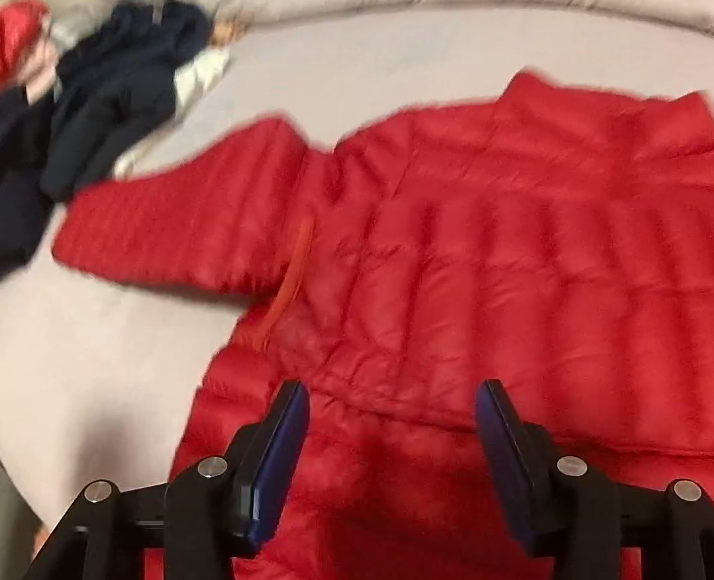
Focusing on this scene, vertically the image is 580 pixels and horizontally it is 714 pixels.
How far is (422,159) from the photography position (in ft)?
0.896

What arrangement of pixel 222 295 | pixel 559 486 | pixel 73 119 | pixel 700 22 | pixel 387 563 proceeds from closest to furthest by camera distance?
pixel 559 486
pixel 387 563
pixel 222 295
pixel 700 22
pixel 73 119

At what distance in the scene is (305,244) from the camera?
0.248m

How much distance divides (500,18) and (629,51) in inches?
7.55

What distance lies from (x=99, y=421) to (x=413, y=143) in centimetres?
31.9

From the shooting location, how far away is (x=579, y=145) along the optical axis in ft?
0.797

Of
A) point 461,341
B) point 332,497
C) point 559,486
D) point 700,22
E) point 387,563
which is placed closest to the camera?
point 559,486

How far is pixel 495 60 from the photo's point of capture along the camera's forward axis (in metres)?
0.383

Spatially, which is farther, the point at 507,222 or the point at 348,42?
the point at 348,42

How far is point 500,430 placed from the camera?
0.281 ft

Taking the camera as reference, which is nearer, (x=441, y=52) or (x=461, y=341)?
(x=461, y=341)

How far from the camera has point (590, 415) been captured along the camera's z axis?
149 mm

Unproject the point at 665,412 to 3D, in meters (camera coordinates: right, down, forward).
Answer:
(0.133, 0.055, 0.136)

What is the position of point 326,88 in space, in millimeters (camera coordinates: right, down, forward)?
(-39, -235, 439)

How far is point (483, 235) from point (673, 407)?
0.140 meters

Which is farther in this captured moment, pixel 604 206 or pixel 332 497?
pixel 604 206

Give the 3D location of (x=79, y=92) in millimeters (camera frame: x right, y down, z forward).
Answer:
(-463, -318, 501)

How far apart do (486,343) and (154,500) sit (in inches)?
6.22

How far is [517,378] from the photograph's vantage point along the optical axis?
0.172 metres

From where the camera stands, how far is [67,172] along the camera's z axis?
0.469m

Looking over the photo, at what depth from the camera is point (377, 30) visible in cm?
51.4

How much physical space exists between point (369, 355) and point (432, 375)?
0.034 meters

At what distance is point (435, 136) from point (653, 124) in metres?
0.168
